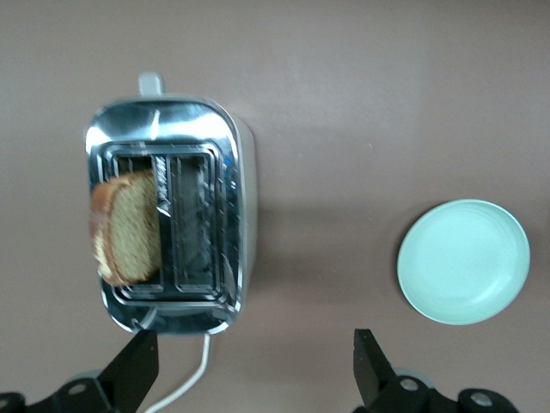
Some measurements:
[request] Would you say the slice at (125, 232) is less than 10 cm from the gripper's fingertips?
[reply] No
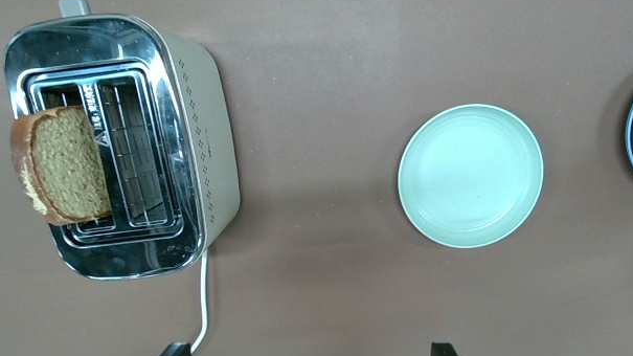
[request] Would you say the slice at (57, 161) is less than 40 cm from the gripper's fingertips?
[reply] Yes
